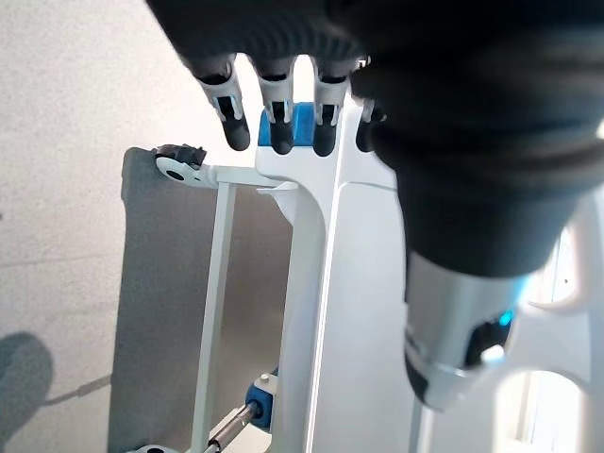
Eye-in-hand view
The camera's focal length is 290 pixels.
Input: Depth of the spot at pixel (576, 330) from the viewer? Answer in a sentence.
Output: Its depth is about 25.9 centimetres.
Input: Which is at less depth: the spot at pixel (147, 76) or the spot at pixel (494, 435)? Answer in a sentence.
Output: The closer one is the spot at pixel (494, 435).
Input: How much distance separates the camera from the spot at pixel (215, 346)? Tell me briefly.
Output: About 64.2 centimetres.
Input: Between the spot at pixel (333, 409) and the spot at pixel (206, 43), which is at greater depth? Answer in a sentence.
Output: The spot at pixel (333, 409), it's more distant.
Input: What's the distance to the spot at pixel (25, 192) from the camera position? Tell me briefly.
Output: Roughly 47.0 centimetres.
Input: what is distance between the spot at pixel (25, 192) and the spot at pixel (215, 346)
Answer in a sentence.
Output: They're about 43.3 centimetres apart.
